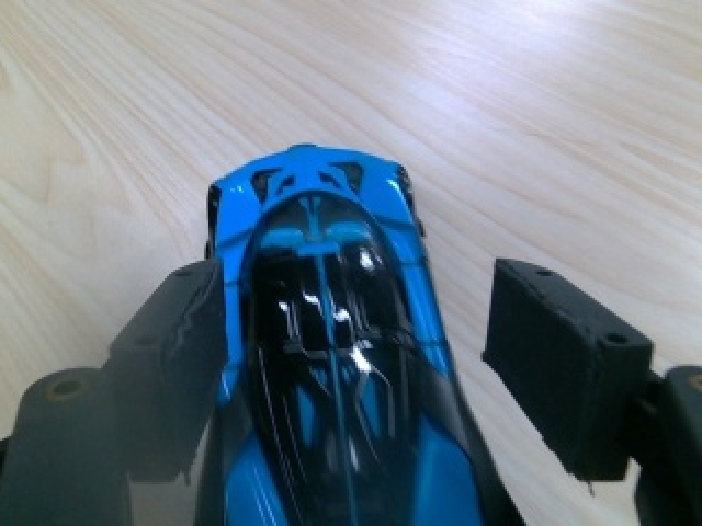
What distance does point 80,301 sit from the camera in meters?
0.157

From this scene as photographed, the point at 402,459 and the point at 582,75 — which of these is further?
the point at 582,75

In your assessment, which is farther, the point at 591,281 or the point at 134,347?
the point at 591,281

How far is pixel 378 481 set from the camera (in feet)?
0.334

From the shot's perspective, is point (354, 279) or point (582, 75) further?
point (582, 75)

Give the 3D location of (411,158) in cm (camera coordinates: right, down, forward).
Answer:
(2.4, -4.2, 19.5)

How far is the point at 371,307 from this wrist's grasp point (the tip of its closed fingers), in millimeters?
9

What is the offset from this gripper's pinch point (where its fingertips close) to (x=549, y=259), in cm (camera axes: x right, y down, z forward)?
(6.7, -0.8, 5.5)

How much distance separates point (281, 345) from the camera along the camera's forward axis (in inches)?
4.50

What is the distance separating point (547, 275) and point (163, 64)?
0.217 metres

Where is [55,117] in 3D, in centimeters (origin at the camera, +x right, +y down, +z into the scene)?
(-13.7, -6.8, 21.0)

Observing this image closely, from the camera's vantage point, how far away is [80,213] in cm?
17.8

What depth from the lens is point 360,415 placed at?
0.352 feet

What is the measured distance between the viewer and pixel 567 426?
0.076 metres

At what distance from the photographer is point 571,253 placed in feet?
0.557

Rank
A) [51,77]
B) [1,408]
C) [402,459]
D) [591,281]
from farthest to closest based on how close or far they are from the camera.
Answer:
[51,77] → [591,281] → [1,408] → [402,459]

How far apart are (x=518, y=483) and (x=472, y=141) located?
0.427 feet

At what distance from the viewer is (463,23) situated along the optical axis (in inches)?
9.83

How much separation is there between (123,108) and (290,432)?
179 mm

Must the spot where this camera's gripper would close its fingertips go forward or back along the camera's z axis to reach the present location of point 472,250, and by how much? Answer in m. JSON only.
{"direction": "forward", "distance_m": 0.057}

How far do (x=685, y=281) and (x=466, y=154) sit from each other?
87 millimetres

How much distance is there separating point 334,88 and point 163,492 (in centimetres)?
17.8

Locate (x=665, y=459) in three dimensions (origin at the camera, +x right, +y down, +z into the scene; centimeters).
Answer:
(4.0, 2.5, 6.3)

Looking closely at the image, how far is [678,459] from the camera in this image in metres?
0.058

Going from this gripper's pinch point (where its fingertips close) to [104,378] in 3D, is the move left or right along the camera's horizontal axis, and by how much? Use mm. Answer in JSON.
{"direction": "left", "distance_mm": 33}

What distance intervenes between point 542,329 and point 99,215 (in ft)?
0.536

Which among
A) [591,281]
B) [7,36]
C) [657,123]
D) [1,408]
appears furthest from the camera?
[7,36]
